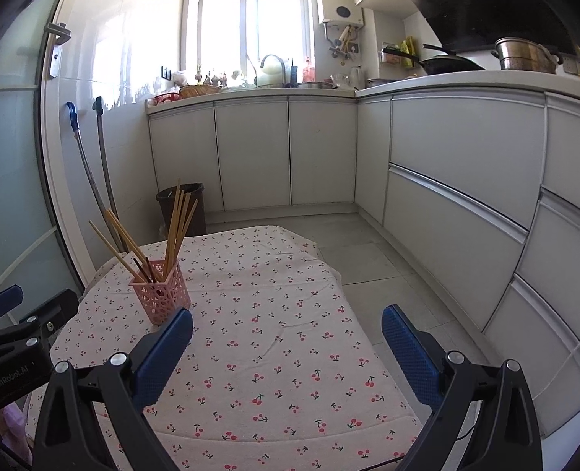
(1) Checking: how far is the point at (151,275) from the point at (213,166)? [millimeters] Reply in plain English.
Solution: About 1016 mm apart.
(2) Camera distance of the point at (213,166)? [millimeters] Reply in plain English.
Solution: It's about 1250 mm away.
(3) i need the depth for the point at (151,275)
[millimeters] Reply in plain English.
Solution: Roughly 366 mm from the viewpoint.
